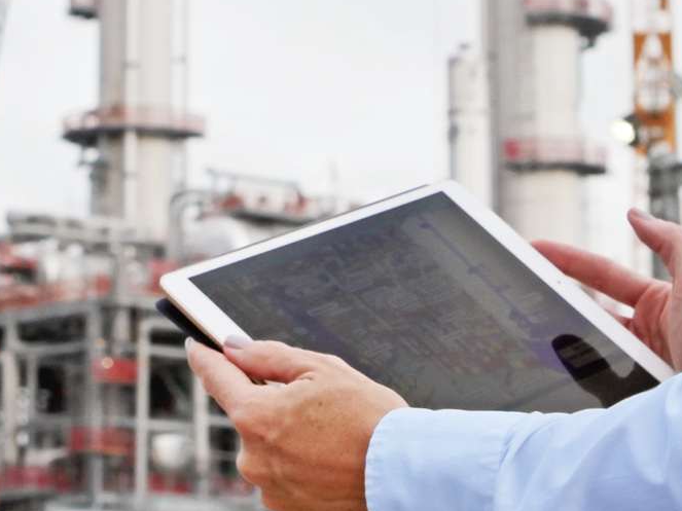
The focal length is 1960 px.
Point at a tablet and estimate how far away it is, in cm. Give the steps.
Position in the image: (424, 307)
Edge pixels: (169, 274), (669, 370)
Size in pixels = √((669 - 169)² + (370 - 274)²) = 509 px
Physical size ≈ 25.0 cm
Distance = focal length · physical size / size in pixels = 1960 · 25.0 / 509 = 96.3 cm
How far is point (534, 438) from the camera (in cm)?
77.3
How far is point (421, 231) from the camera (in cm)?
99.7
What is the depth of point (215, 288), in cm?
94.3
